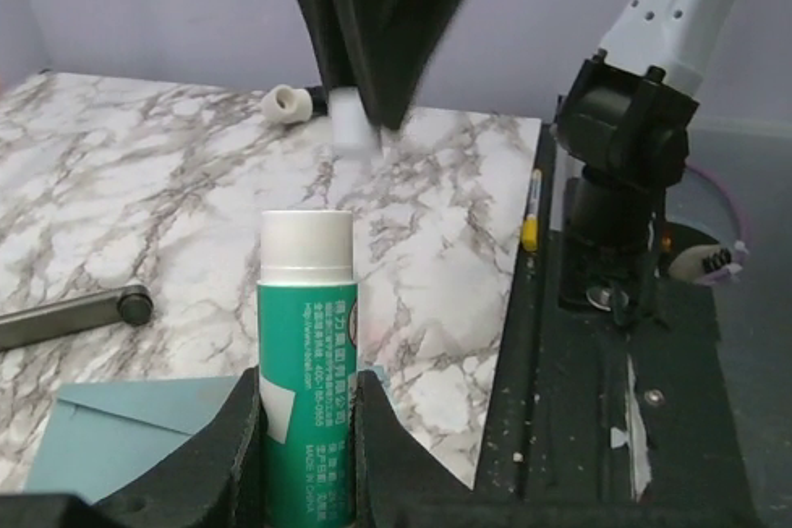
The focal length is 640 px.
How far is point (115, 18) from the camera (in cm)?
87.8
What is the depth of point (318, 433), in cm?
11.8
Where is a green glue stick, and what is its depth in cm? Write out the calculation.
Pixel: (308, 289)
Edges: (263, 401), (352, 401)
Apparent size = 352 - 263 = 89 px
Real size ≈ 1.7 cm
Distance from the camera = focal length * real size / apparent size = 640 * 1.7 / 89 = 12.2 cm
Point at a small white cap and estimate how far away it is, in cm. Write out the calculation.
Pixel: (303, 245)
Edges: (261, 247), (352, 247)
Apparent size = 352 - 261 = 91 px
Real size ≈ 1.7 cm
Distance from the camera = focal length * real size / apparent size = 640 * 1.7 / 91 = 12.0 cm
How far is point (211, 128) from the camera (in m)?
0.750
